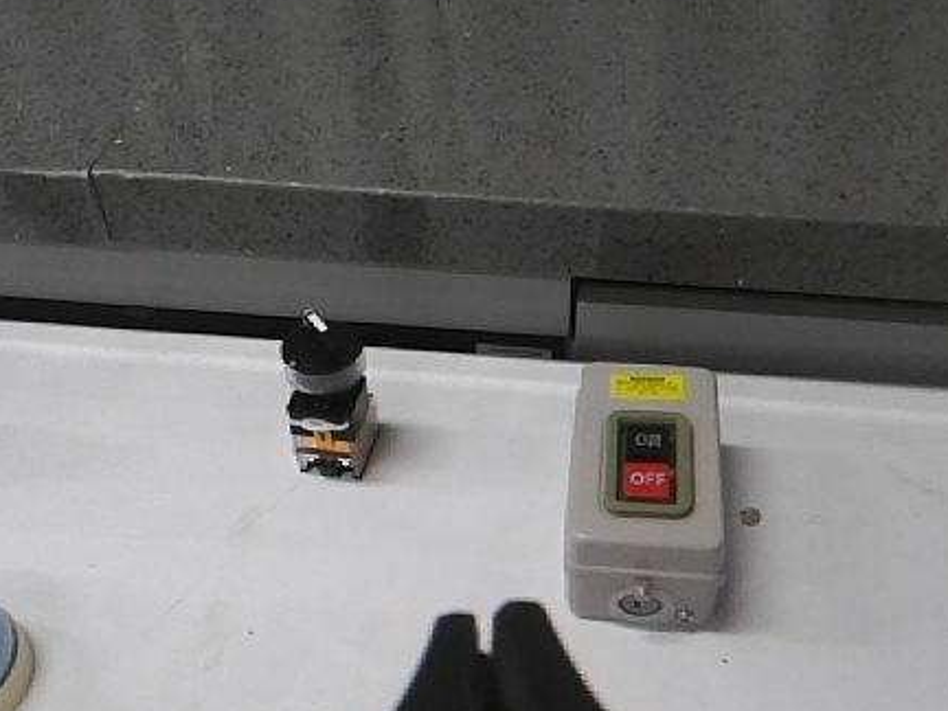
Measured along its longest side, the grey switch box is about 4in.
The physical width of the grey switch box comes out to 2in.
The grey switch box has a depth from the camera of 16in.
